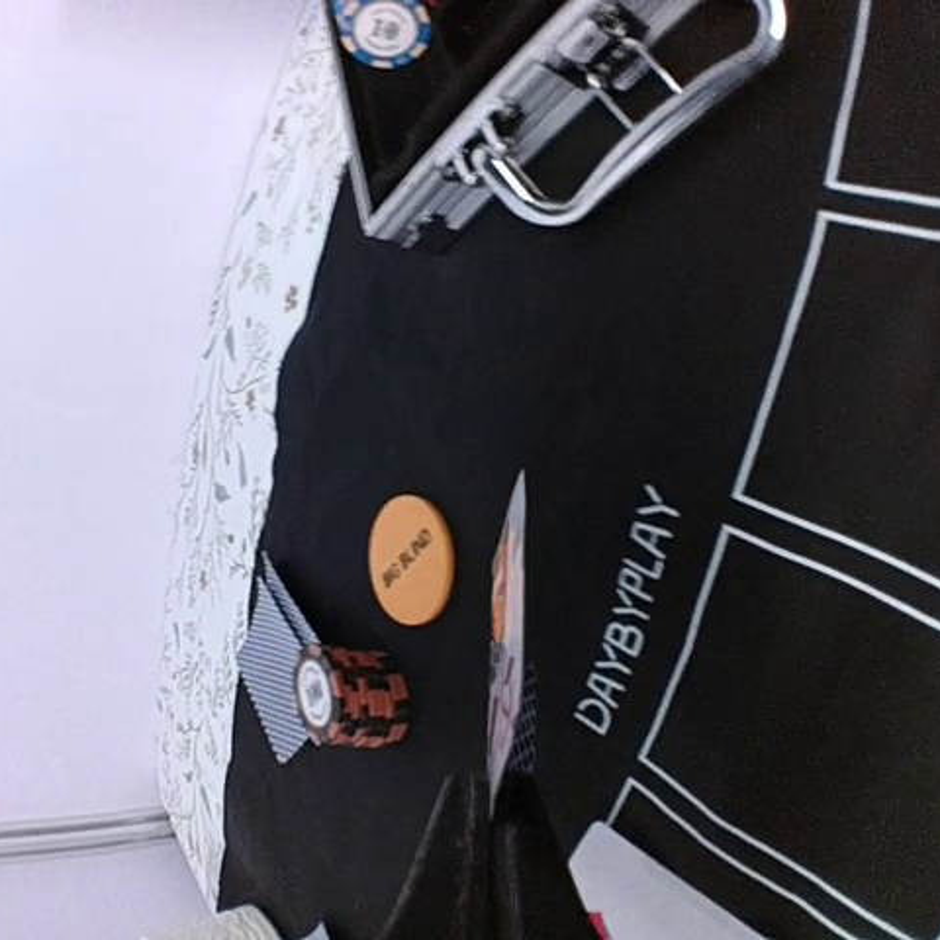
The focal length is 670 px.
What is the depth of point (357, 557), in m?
0.27
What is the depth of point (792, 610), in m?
0.14
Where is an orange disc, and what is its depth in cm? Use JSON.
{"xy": [408, 549], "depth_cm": 24.2}
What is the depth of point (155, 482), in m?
0.47
